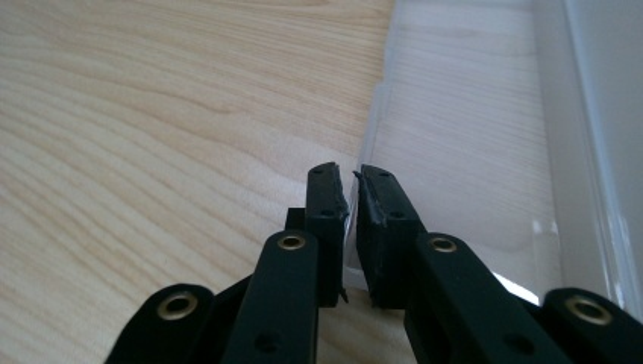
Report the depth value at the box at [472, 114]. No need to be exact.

Its depth is about 0.14 m.

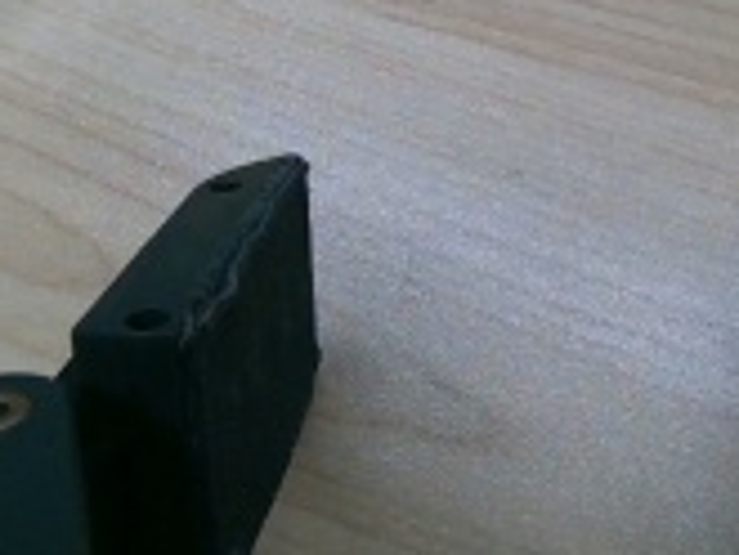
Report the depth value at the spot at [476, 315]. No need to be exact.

Its depth is about 0.11 m.

